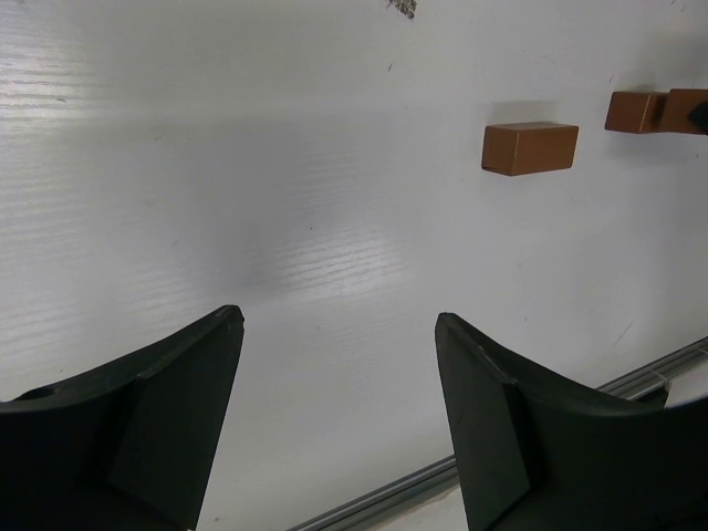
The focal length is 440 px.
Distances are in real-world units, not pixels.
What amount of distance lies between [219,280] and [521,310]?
27.1 cm

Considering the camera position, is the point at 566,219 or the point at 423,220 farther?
the point at 566,219

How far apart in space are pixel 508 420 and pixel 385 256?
0.224 metres

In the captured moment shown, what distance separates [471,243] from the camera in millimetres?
333

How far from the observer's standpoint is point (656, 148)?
1.309 ft

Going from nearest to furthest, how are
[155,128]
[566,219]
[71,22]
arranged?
[71,22]
[155,128]
[566,219]

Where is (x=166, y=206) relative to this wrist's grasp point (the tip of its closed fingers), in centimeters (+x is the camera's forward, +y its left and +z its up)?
(7.3, 9.0, 4.9)

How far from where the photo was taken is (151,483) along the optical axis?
0.086 metres

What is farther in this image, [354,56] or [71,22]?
[354,56]

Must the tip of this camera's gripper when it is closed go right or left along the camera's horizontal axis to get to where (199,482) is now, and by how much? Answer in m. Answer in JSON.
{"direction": "left", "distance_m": 0.034}

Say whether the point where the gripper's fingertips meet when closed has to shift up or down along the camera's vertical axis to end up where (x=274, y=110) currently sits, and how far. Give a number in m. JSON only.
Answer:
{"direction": "up", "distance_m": 0.101}

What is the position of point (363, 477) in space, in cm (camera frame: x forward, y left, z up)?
(37.7, -0.8, -18.1)

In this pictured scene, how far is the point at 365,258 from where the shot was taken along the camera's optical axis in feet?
0.960

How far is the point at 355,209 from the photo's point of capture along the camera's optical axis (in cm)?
27.5

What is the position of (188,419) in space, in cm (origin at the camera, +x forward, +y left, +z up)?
(10.4, 4.0, -3.6)

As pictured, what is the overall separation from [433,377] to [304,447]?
120 mm

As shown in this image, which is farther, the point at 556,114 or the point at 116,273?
the point at 556,114

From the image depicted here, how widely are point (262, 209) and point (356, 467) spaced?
241 mm

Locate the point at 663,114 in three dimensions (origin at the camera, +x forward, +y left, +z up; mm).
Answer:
(328, -236, 118)

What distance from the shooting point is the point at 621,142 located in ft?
1.221

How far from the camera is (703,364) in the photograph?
63.4cm

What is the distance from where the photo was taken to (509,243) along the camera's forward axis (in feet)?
1.157

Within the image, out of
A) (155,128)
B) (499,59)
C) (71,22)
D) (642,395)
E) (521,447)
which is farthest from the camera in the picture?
(642,395)

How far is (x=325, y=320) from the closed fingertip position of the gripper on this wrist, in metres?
0.148

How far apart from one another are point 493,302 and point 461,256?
0.213ft

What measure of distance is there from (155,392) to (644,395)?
645 millimetres

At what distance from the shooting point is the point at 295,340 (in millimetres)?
291
